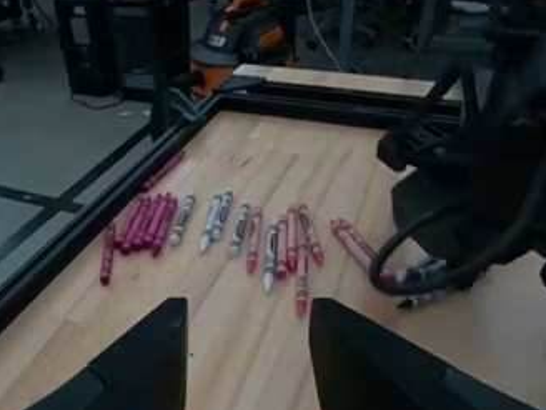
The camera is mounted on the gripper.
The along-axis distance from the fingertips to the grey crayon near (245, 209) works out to forty centimetres.
